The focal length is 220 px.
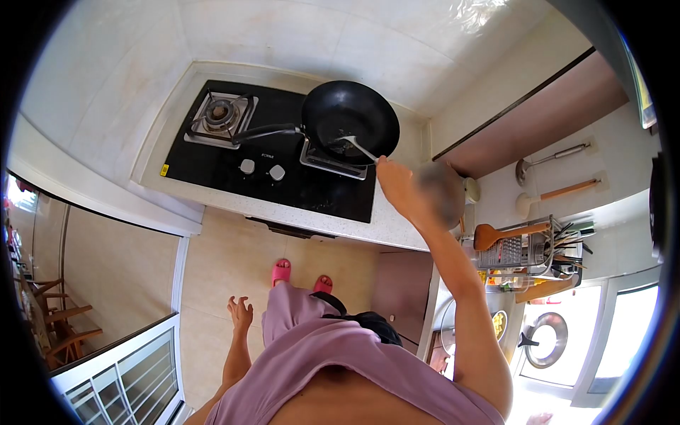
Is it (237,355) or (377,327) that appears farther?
(377,327)

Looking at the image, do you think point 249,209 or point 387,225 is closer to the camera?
point 249,209

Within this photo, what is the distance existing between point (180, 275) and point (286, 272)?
2.541 ft

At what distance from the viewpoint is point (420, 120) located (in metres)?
0.845

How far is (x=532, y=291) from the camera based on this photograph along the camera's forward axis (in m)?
0.615

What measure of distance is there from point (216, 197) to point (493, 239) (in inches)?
36.28

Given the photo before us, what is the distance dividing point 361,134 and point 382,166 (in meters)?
0.292

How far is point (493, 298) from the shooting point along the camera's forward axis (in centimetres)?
80.0

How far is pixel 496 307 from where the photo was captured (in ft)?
2.640

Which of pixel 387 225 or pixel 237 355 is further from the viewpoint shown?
pixel 387 225

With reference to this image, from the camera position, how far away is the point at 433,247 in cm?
36.9

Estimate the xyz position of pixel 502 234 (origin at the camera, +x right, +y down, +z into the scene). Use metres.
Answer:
(0.555, 0.090, 0.563)

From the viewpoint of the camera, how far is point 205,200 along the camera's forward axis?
595 millimetres

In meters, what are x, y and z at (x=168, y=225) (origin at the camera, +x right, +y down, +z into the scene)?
(-1.137, 0.122, 1.158)

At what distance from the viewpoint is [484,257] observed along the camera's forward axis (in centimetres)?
61.6

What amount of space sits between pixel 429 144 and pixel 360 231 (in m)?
0.471

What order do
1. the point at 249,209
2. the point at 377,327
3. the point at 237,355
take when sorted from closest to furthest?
the point at 237,355, the point at 377,327, the point at 249,209

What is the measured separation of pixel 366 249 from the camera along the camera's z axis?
144.0 cm

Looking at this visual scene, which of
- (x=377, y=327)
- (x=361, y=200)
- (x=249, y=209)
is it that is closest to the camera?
(x=377, y=327)

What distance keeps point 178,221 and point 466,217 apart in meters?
1.671

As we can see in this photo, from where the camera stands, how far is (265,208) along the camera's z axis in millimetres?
641

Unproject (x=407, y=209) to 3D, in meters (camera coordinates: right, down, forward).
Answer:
(0.134, 0.004, 0.394)

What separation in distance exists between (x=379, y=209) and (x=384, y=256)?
0.741 metres
